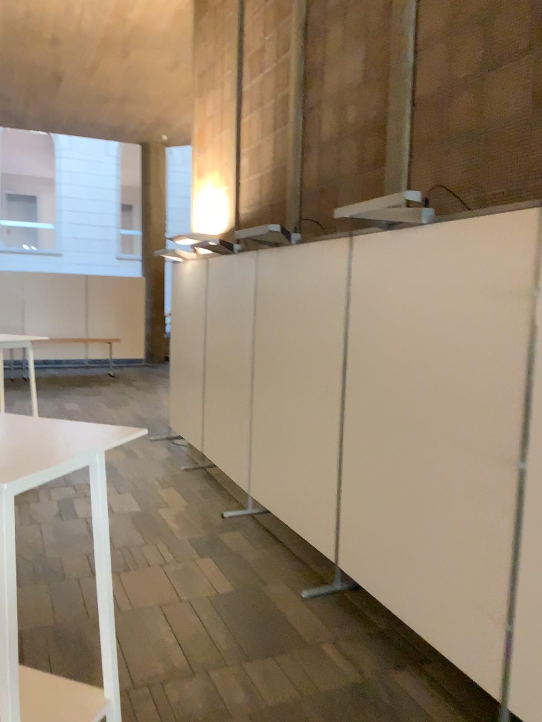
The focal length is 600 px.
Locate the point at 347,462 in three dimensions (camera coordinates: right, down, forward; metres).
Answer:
(0.41, 0.58, 3.18)

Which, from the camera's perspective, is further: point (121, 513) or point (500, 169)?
point (121, 513)

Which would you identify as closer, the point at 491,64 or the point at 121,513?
the point at 491,64

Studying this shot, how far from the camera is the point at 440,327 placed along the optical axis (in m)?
2.49

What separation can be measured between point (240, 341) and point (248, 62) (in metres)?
2.39

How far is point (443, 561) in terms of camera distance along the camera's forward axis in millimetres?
2471

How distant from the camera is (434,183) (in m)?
2.89

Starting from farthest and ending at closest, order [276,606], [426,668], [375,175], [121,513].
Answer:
[121,513] → [375,175] → [276,606] → [426,668]

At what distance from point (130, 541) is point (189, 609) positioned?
0.95 metres

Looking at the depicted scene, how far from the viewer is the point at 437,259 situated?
2.50 metres

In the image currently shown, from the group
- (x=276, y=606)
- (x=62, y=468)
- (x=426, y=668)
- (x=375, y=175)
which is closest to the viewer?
(x=62, y=468)

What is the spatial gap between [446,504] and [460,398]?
454 millimetres

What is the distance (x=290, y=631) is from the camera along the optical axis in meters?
2.86

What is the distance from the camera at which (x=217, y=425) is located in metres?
4.93

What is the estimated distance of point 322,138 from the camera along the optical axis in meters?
3.88

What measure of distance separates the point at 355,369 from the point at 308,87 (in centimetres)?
212

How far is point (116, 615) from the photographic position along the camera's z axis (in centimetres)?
297

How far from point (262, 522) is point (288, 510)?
0.47 metres

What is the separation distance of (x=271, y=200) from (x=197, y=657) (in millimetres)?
3202

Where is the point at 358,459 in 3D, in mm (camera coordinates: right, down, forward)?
(456, 549, 3080)

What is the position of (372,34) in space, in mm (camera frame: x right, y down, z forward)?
(573, -1782, 3338)

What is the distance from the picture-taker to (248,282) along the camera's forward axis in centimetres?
436

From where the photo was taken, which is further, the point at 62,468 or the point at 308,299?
the point at 308,299
